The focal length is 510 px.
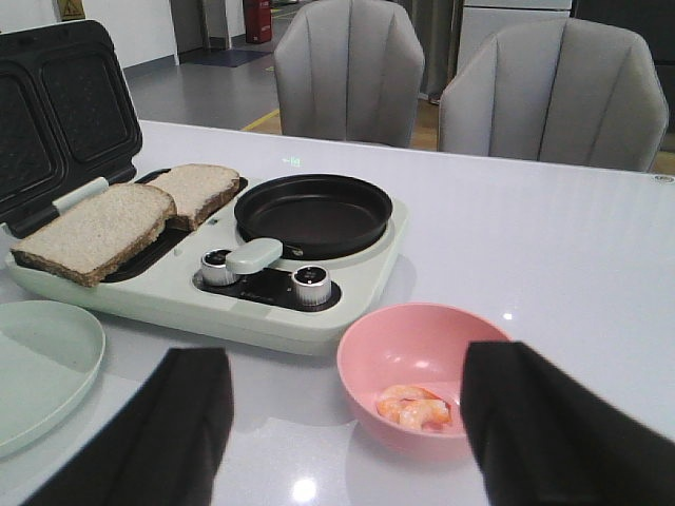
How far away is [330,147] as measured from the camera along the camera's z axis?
90.9 cm

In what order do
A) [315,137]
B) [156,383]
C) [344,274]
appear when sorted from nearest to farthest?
[156,383], [344,274], [315,137]

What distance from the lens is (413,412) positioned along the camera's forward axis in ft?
1.186

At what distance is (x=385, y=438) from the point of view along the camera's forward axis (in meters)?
0.327

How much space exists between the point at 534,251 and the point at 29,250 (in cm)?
52.4

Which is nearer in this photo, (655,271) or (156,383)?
(156,383)

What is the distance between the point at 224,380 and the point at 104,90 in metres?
0.613

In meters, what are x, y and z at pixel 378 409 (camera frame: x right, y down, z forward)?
(0.027, 0.123, 0.381)

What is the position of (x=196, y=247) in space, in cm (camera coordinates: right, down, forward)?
(-14.0, 0.5, 50.0)

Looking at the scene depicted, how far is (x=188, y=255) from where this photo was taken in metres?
0.486

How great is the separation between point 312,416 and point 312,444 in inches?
0.95

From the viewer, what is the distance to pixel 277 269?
46.5 centimetres

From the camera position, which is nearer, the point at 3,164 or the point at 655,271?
the point at 3,164

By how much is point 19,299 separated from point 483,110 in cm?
104.1

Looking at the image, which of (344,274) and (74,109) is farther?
(74,109)

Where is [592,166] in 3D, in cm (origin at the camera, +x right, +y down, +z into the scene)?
(57.4, -17.4, 119.4)

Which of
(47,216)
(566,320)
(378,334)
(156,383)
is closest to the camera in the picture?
(156,383)

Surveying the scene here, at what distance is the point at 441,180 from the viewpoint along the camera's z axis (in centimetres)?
77.9

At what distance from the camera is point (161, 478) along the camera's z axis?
7.2 centimetres

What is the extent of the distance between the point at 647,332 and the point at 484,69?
88.9 cm

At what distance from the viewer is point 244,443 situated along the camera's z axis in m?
0.376

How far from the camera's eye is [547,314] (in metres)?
0.503

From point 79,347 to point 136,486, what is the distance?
0.439m
